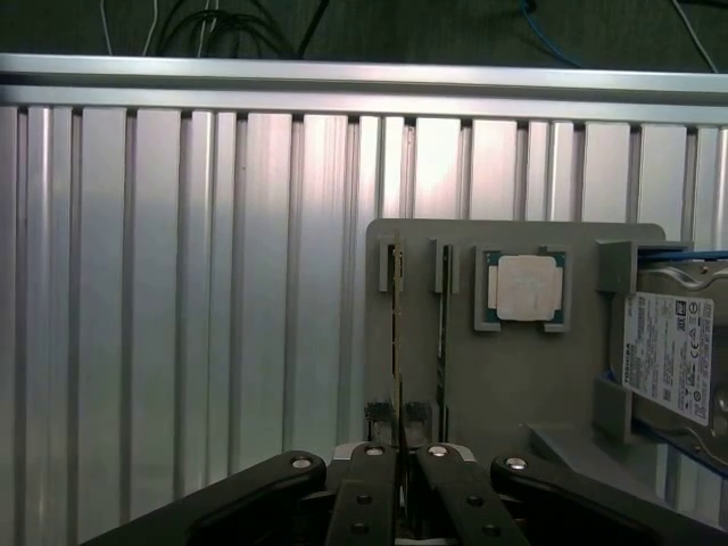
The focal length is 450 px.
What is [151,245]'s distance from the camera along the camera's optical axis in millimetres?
322

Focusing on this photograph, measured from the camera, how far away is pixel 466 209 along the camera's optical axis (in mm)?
318

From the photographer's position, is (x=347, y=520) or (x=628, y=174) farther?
(x=628, y=174)

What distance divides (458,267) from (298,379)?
0.454ft

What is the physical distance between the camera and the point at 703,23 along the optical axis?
3.770ft

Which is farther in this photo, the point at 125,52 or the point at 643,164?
the point at 125,52

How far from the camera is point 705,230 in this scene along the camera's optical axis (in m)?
0.32

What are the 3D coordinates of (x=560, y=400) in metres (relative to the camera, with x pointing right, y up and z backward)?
(0.138, -0.086, -0.311)

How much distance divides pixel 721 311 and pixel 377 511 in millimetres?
211

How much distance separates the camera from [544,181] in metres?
0.32

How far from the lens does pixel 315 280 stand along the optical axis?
1.051 ft

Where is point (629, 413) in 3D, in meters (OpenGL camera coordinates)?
(0.165, -0.083, -0.274)

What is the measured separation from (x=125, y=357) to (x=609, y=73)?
0.40 meters

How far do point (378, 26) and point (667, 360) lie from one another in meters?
1.15

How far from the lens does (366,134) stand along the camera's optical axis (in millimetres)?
319

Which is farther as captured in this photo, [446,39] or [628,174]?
[446,39]

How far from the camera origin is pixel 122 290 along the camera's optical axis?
0.32m
